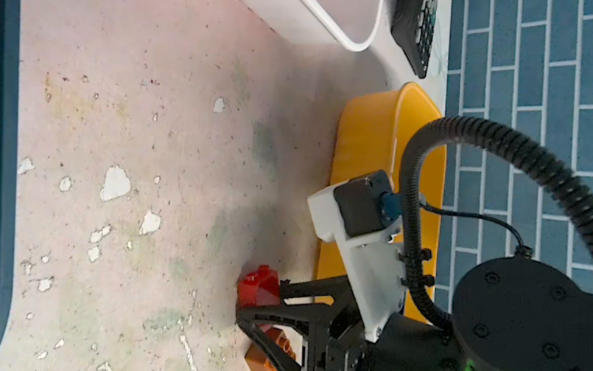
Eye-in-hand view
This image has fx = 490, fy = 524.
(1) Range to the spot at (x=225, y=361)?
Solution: ~37.2 centimetres
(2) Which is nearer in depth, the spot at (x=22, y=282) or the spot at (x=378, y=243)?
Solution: the spot at (x=22, y=282)
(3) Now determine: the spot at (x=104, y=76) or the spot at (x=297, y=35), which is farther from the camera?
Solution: the spot at (x=297, y=35)
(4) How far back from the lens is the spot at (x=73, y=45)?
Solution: ~24.5 centimetres
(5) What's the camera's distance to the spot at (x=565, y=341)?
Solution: ~21.0 centimetres
